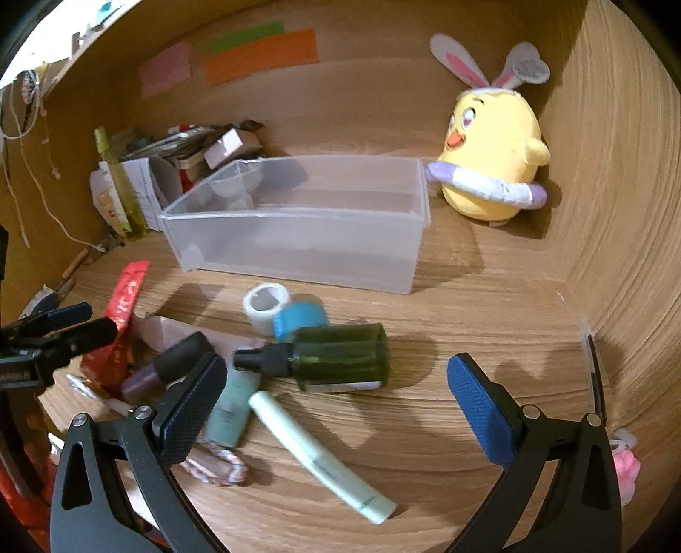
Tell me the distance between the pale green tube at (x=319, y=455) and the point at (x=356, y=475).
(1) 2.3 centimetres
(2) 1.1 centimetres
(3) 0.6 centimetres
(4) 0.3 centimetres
(1) 2.3 centimetres
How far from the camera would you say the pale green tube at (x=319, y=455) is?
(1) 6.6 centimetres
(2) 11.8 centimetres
(2) 11.8 centimetres
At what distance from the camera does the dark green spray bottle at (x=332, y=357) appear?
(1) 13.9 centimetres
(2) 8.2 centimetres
(1) 13.9 centimetres
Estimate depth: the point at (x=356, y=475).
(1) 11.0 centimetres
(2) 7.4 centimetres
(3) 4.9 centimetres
(1) 11.0 centimetres
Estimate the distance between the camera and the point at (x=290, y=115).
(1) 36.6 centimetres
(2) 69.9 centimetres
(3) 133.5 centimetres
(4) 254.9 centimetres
(1) 36.6 centimetres
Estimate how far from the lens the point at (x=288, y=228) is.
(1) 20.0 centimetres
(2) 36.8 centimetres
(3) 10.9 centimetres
(1) 20.0 centimetres
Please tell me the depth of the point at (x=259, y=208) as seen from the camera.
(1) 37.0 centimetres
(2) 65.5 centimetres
(1) 37.0 centimetres
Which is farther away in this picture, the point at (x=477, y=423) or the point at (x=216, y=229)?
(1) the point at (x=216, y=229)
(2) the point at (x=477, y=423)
(1) the point at (x=216, y=229)
